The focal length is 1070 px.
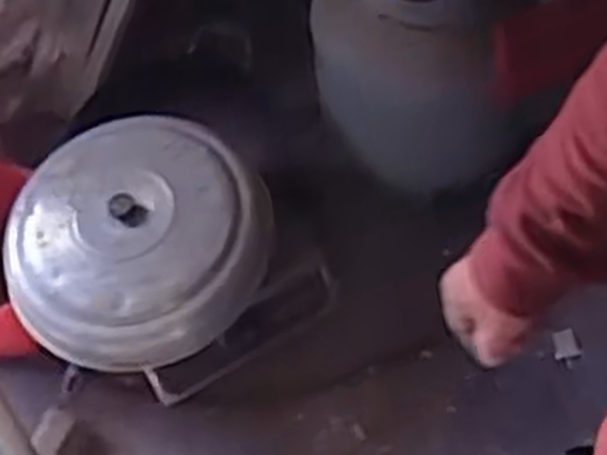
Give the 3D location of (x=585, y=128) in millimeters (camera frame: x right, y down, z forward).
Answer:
(155, -54, 581)

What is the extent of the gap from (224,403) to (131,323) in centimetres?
26.3

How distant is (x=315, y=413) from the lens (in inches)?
59.30

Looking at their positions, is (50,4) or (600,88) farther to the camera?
(50,4)

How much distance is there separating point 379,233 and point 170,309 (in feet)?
1.303

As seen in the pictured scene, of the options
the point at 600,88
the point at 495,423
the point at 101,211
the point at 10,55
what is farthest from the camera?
the point at 10,55

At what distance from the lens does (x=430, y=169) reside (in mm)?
1563

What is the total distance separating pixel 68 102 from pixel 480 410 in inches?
30.87

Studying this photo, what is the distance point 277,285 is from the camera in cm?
152.0

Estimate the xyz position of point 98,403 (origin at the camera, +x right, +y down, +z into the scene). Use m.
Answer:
(-0.275, 0.236, 1.491)

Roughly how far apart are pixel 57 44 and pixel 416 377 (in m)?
0.786

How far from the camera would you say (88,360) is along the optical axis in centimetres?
132.3

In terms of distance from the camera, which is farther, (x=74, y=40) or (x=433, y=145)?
(x=74, y=40)

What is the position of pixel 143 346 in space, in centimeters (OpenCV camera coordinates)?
(-18.7, 13.9, 129.5)

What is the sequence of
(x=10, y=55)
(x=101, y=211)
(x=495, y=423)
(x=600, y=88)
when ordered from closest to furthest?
(x=600, y=88), (x=101, y=211), (x=495, y=423), (x=10, y=55)

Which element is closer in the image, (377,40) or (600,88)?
(600,88)

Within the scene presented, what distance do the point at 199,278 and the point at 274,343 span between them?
247mm

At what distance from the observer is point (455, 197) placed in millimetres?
1596

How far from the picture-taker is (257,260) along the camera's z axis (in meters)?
1.299

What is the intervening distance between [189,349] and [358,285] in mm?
319

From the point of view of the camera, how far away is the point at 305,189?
5.230ft

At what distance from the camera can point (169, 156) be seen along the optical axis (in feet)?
4.602

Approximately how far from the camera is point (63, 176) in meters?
1.387
